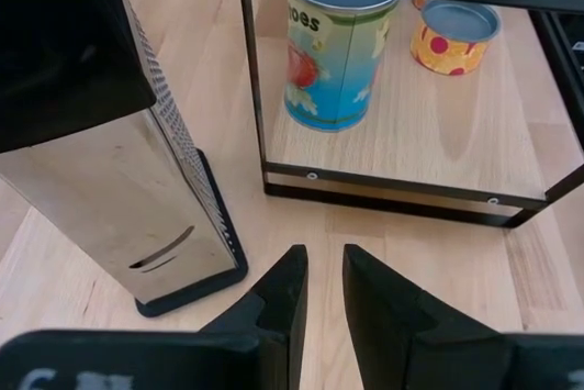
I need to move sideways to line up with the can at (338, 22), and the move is 1.5 cm to the right.
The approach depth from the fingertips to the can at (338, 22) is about 11.1 cm.
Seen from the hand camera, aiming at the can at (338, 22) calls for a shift up.
